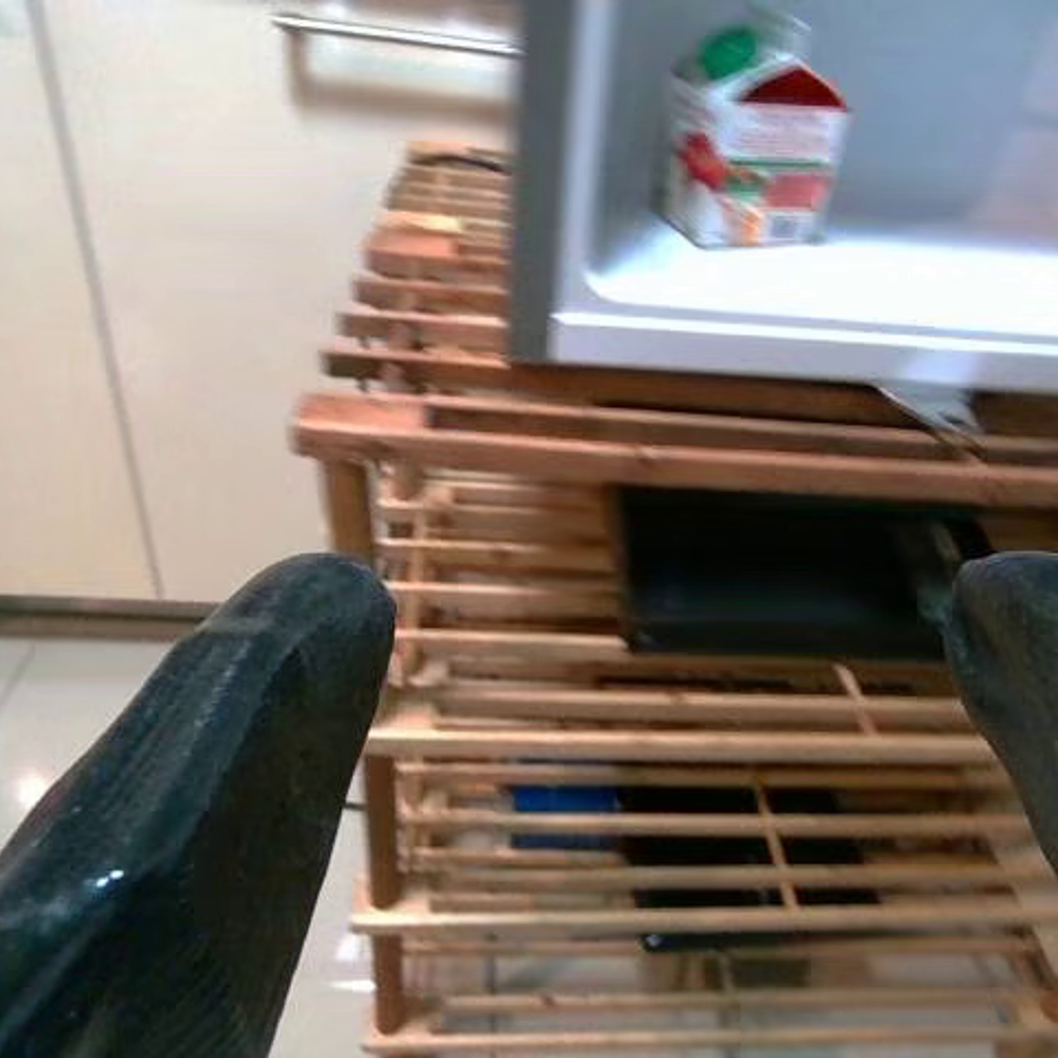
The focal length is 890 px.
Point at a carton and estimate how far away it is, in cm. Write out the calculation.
Position in the image: (754, 131)
Endpoints: (668, 125), (844, 137)
Apparent span = sqrt((844 - 668)^2 + (137 - 125)^2) = 176 px
Physical span ≈ 9.1 cm
Depth = focal length * physical span / apparent span = 890 * 9.1 / 176 = 46.0 cm
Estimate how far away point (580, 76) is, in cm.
36.3
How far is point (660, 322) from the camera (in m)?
0.422
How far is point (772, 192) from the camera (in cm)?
46.9
